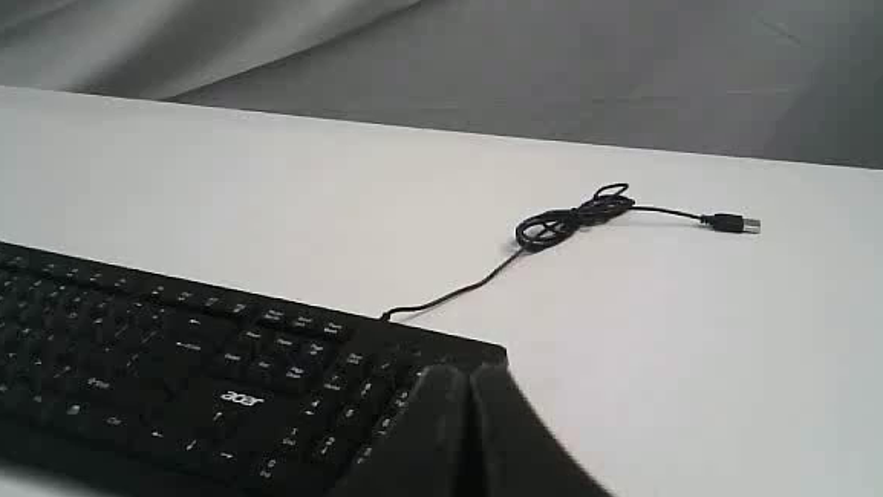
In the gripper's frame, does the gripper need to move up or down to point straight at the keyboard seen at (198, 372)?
down

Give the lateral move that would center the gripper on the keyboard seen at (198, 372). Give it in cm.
13.2 cm to the left

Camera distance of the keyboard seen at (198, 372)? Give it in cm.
39.1 cm

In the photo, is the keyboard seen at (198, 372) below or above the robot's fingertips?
above

